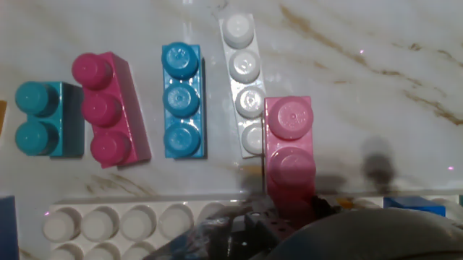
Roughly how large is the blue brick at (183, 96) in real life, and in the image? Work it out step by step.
Actual span ≈ 8.8 cm
Edges: (182, 42), (185, 156)
Apparent span = sqrt((185 - 182)^2 + (156 - 42)^2) = 114 px
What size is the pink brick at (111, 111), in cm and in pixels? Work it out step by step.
Actual span ≈ 9.0 cm
Edges: (98, 55), (124, 165)
Apparent span = sqrt((124 - 98)^2 + (165 - 55)^2) = 113 px
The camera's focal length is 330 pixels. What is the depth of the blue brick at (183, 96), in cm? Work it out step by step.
Depth = focal length * actual span / apparent span = 330 * 8.8 / 114 = 25.5 cm
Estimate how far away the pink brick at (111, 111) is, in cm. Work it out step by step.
Depth = focal length * actual span / apparent span = 330 * 9.0 / 113 = 26.3 cm
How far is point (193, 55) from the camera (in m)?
0.256
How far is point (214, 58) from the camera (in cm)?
30.9
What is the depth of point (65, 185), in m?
0.308
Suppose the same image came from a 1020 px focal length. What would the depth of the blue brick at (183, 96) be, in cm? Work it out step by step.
Depth = focal length * actual span / apparent span = 1020 * 8.8 / 114 = 78.7 cm
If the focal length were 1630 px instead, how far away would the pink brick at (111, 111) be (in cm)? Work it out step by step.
Depth = focal length * actual span / apparent span = 1630 * 9.0 / 113 = 129.8 cm
